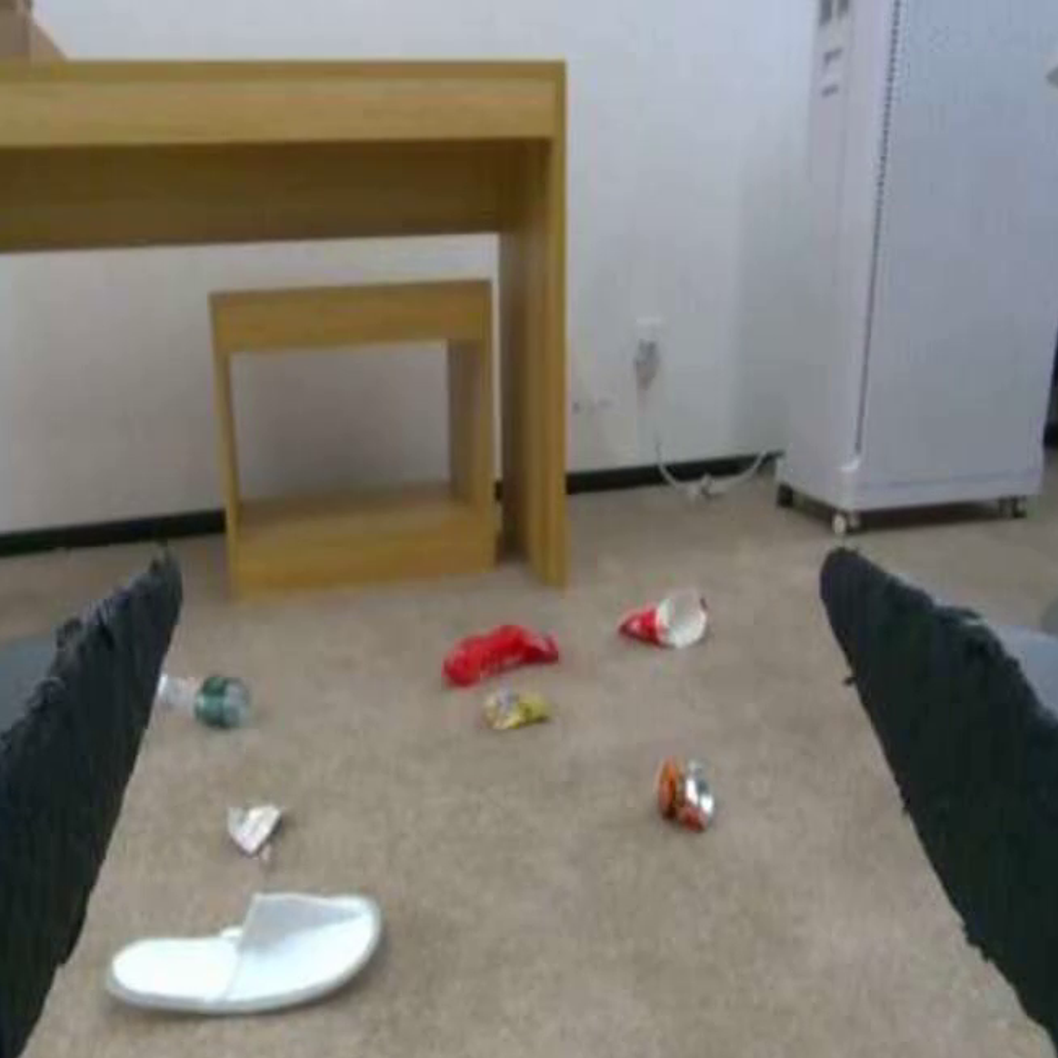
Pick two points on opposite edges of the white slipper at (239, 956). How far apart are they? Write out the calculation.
Physical size ≈ 26.5 cm
Edges: (108, 975), (380, 936)
Apparent size = √((380 - 108)² + (975 - 936)²) = 275 px
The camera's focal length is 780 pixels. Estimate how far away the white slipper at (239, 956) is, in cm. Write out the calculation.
Depth = focal length · physical size / apparent size = 780 · 26.5 / 275 = 75.2 cm
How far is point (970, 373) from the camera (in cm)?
182.0
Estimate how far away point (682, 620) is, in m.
1.39
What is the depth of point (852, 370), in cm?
180.5
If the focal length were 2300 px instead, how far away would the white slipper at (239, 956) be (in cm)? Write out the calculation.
Depth = focal length · physical size / apparent size = 2300 · 26.5 / 275 = 221.6 cm
